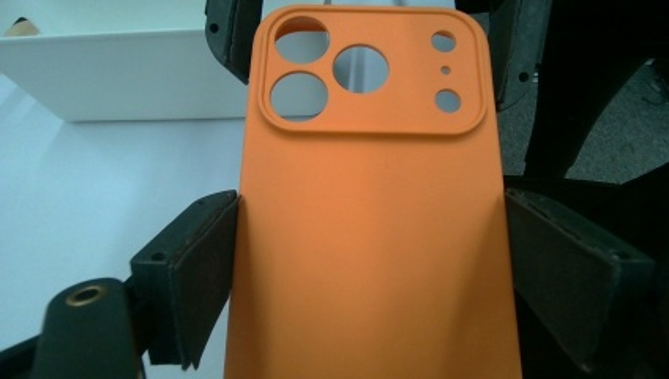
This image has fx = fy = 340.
How much distance separates the camera from point (41, 92)?
(A) 579 mm
(B) 287 mm
(C) 70 mm
(D) 142 mm
(B) 287 mm
Which object lies further away from the lens, point (559, 172) or point (145, 56)?
(A) point (145, 56)
(B) point (559, 172)
(B) point (559, 172)
Point (90, 112) closer than 100 mm to the lens?
(A) Yes
(B) No
(B) No
